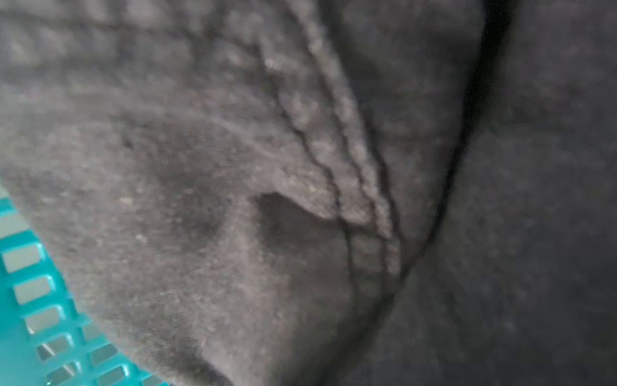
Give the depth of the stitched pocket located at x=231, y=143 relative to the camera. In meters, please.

Looking through the camera, the stitched pocket located at x=231, y=143 is about 0.060 m away.

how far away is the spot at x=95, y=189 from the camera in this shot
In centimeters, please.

Seen from the camera, the spot at x=95, y=189 lies at a depth of 6.3 cm.

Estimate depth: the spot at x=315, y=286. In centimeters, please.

The depth of the spot at x=315, y=286 is 7.0 cm.

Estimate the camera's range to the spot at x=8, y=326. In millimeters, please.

Relative to the camera, the spot at x=8, y=326 sits at a depth of 123 mm.

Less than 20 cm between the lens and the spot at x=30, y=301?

yes

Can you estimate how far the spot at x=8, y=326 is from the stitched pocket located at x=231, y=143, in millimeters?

The actual distance between the stitched pocket located at x=231, y=143 and the spot at x=8, y=326 is close to 120 mm.

